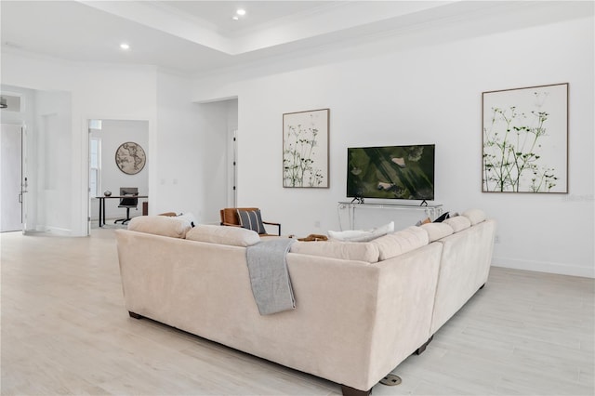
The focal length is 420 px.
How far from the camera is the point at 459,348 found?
2.82 meters

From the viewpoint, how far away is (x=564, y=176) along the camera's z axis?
16.3 feet

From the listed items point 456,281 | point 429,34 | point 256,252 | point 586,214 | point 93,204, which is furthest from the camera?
point 93,204

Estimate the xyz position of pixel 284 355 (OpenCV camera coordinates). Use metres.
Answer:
(-0.07, 0.89, 2.37)

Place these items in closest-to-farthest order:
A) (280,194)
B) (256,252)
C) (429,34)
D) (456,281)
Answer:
(256,252)
(456,281)
(429,34)
(280,194)

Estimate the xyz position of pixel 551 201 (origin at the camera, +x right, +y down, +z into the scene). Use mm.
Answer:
(3065, 39, 5086)

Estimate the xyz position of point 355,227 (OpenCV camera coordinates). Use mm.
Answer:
(918, 463, 6668)

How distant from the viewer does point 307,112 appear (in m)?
7.08

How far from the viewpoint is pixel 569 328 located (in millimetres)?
3221

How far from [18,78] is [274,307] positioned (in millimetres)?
7368

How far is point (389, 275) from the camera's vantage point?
2.04 meters

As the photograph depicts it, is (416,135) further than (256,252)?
Yes

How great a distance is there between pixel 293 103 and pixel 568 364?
18.7 ft

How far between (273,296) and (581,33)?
4.96 meters

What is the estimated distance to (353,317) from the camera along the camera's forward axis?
2.07 meters

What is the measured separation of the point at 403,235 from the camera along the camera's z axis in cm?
245

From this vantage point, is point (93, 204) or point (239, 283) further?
point (93, 204)

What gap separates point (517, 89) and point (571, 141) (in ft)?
2.93

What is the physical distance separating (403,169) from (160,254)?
384cm

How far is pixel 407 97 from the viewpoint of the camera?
20.0ft

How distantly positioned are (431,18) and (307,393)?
520cm

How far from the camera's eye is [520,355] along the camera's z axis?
2713mm

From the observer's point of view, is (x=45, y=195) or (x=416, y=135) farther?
(x=45, y=195)
